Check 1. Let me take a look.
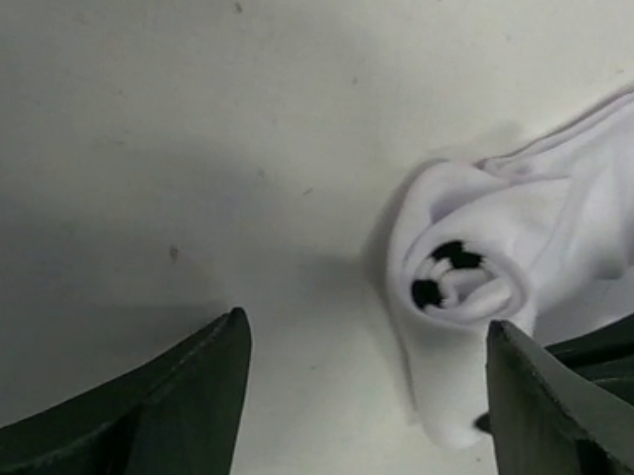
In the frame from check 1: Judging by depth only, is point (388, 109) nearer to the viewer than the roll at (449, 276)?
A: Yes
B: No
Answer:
A: Yes
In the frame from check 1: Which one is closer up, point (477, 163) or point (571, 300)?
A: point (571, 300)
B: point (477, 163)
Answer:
B: point (477, 163)
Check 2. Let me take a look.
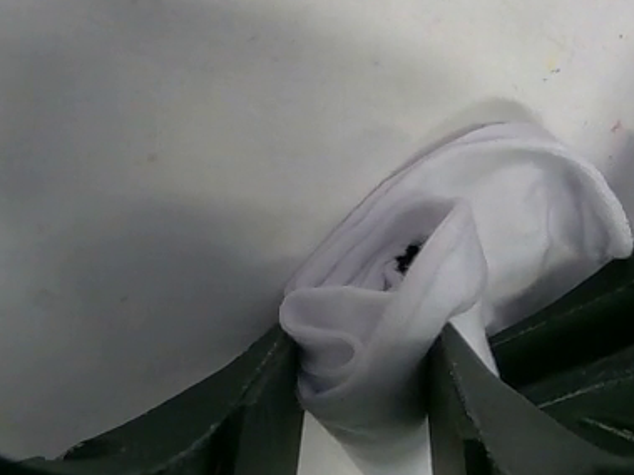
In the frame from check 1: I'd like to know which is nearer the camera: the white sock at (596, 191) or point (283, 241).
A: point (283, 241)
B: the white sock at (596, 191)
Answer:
A: point (283, 241)
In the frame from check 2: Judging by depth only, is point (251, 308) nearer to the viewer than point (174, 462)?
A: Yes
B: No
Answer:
B: No
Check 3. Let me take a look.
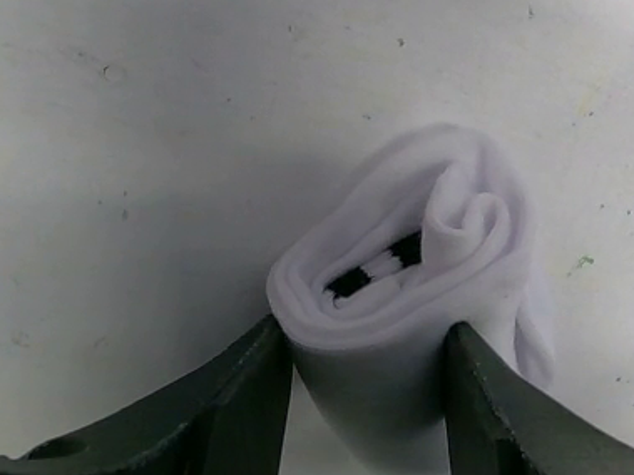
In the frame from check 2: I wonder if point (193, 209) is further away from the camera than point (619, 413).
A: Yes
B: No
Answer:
B: No
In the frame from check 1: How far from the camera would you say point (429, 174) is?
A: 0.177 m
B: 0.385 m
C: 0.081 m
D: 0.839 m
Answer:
A: 0.177 m
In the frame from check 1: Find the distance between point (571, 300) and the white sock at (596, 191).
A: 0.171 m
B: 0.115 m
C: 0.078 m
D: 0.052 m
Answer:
D: 0.052 m
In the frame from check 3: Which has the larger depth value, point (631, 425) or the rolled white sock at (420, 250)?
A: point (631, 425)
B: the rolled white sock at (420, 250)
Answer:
A: point (631, 425)
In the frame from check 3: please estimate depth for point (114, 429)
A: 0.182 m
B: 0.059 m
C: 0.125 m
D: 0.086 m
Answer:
D: 0.086 m
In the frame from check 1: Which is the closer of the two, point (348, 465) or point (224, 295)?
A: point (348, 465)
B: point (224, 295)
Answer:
B: point (224, 295)
